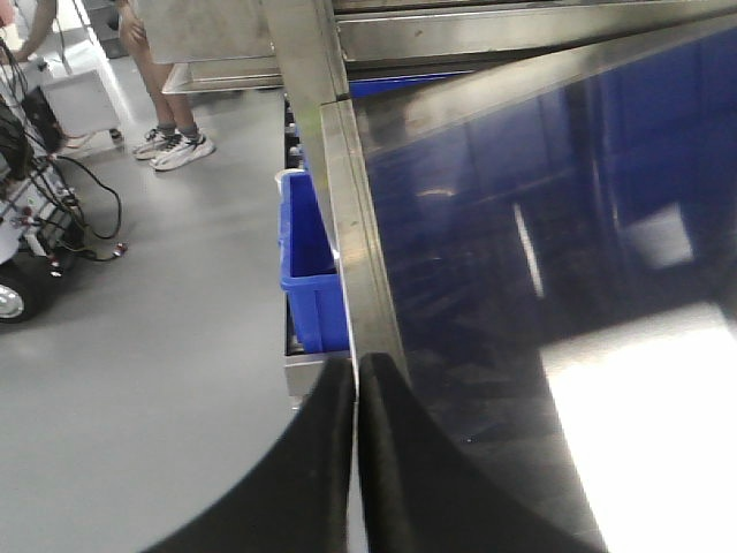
### How far does the camera sit from point (86,451), in centimetres? Digits only.
133.8

### Nearer to camera: point (542,191), or point (378,393)?
point (378,393)

### How far does the camera sit from point (251,413), in centimetres? Digits only.
132.8

### What's the range from the camera to point (420,259), in centimetres? Digits only.
35.2

### Work out how far point (272,361) is from the camera's viewpoint. In centimetres, please. Digits only.
144.9

### So how far away from us is point (519,218) in this picture, in centimetres? Digits only.
36.9

